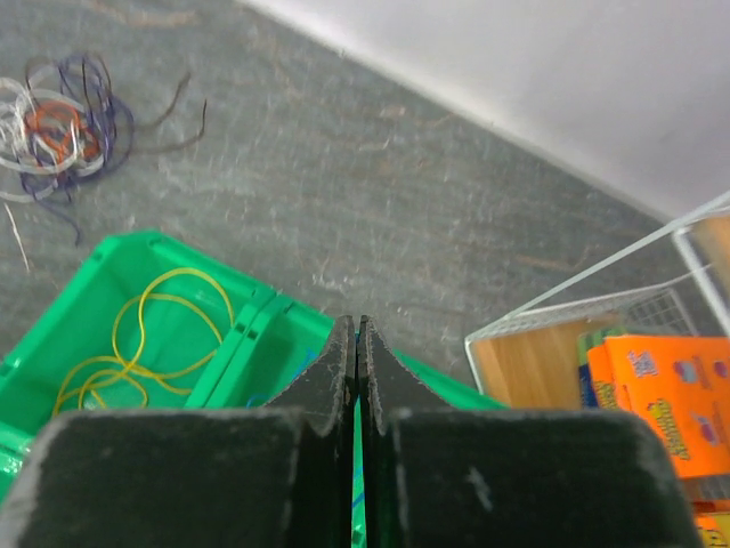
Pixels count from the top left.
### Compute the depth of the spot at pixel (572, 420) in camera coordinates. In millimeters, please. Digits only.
34

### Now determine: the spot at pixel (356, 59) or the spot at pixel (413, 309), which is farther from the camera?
spot at pixel (356, 59)

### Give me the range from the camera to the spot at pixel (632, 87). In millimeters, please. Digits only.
504

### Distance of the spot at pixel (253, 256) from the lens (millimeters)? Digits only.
426

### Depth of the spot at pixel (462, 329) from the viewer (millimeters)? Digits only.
453

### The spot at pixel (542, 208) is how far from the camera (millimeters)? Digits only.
549

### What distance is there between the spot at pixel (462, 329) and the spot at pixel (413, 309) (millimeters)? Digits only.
55

